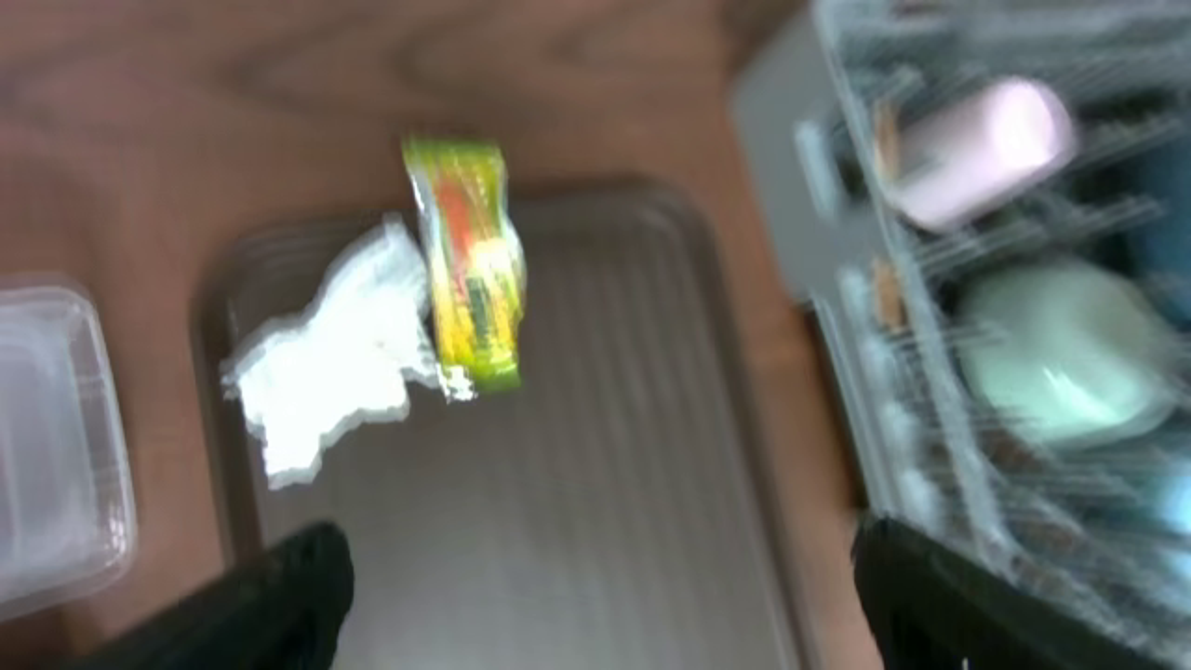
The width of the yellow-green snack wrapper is 5cm.
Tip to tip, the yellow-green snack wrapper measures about 14cm.
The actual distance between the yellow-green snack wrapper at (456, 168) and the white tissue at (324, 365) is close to 12cm.
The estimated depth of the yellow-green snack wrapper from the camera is 33cm.
